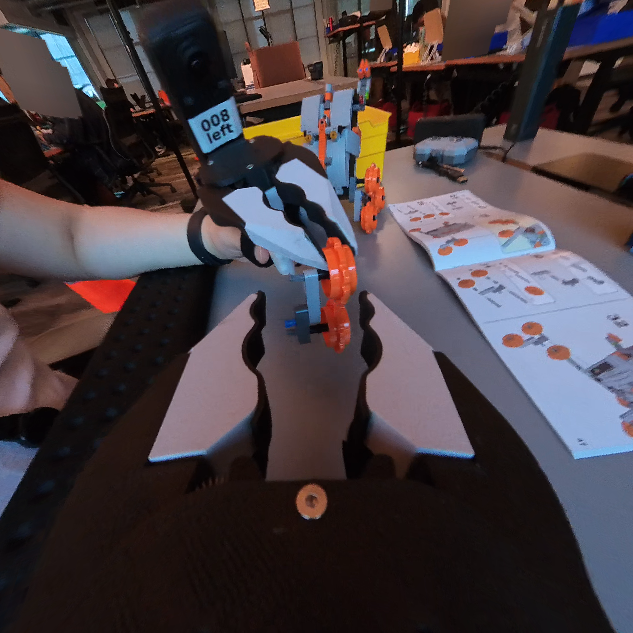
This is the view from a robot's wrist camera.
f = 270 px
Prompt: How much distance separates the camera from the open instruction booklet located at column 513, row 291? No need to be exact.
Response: 24 cm

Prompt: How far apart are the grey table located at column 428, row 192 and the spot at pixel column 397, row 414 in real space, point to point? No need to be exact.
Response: 46 cm

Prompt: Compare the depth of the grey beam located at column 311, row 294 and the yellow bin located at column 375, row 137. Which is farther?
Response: the yellow bin

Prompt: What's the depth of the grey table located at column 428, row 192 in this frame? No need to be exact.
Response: 43 cm

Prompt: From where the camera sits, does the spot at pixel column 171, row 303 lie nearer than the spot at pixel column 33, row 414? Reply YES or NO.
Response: NO

